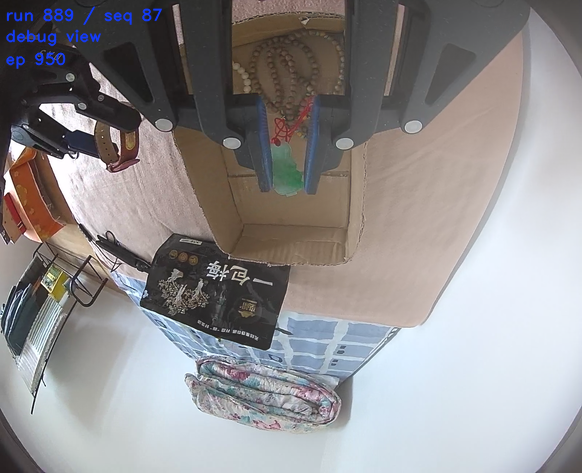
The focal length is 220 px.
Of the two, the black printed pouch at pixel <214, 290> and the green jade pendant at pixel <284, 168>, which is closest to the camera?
The green jade pendant, it seems.

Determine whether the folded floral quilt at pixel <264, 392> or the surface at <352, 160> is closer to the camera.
That's the surface at <352, 160>.

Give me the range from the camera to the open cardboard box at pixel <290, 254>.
About 0.283 m from the camera.

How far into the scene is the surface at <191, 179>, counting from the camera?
It's roughly 0.217 m from the lens.

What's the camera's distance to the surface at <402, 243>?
0.293 m.

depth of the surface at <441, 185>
0.220 m from the camera.

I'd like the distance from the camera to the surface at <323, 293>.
About 0.408 m.

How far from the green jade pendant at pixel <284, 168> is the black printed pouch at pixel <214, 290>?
Roughly 0.266 m in a straight line.

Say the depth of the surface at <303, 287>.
Maybe 0.408 m.

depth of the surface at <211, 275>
The depth is 0.339 m.

